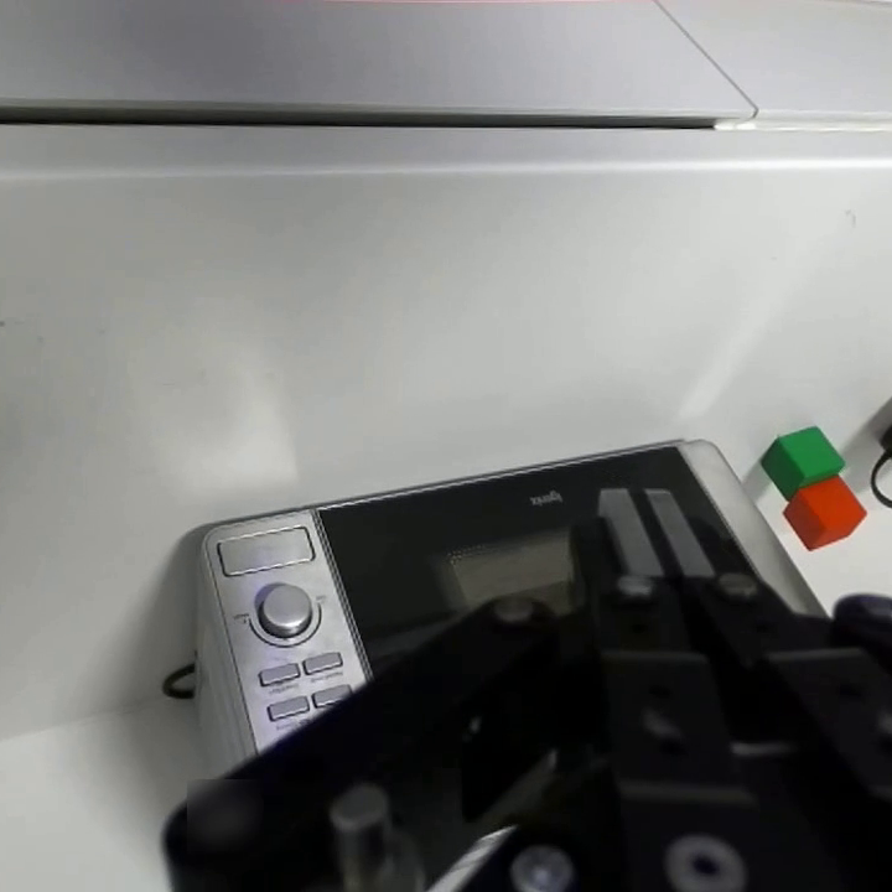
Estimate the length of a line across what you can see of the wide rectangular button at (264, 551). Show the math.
True span ~ 5.9 cm
Endpoints: (220, 560), (310, 542)
Span in the image = sqrt((310 - 220)**2 + (560 - 542)**2) = 92 px
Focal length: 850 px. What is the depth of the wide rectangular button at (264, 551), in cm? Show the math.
Depth = focal length * true span / span in the image = 850 * 5.9 / 92 = 54.5 cm
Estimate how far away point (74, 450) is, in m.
0.470
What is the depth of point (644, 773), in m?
0.083
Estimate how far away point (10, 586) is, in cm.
54.8
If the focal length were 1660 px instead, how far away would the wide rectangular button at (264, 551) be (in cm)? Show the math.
Depth = focal length * true span / span in the image = 1660 * 5.9 / 92 = 106.5 cm
